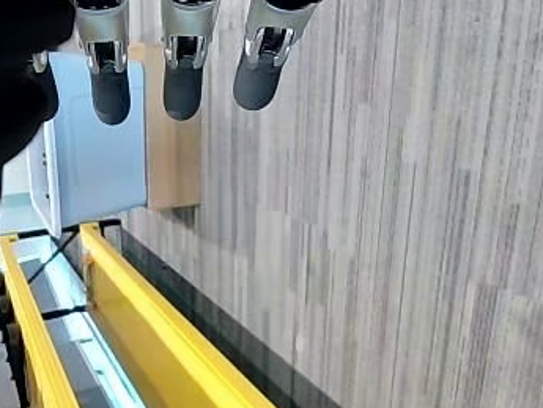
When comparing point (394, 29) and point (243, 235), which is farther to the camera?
point (243, 235)

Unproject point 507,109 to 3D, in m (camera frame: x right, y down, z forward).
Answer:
(0.260, -0.109, 0.640)

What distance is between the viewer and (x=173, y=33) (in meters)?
0.153

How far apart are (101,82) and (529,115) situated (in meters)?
0.564

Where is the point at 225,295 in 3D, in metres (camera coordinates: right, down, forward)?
(-0.119, 0.236, 1.301)

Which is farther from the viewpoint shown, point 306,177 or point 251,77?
point 306,177

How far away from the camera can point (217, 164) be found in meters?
1.199

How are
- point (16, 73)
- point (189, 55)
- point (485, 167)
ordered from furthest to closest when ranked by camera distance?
point (485, 167)
point (189, 55)
point (16, 73)

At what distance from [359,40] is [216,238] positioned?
25.49 inches

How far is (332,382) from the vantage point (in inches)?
39.13

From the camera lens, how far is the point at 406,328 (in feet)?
2.684

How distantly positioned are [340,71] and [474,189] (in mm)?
275

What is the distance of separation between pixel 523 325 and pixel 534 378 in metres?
0.062

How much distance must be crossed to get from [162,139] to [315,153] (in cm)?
45.2

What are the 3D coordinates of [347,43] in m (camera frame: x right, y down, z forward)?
(0.113, -0.250, 0.814)

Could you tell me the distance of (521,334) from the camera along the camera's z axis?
0.679m

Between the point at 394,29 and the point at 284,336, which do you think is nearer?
the point at 394,29

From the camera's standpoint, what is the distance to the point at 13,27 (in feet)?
0.162

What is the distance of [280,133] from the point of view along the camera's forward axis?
0.981 metres

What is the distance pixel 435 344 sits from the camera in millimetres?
783

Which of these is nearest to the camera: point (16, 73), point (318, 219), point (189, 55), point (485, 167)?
point (16, 73)

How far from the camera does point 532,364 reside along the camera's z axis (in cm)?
67.4

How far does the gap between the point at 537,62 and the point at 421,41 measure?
0.149 m
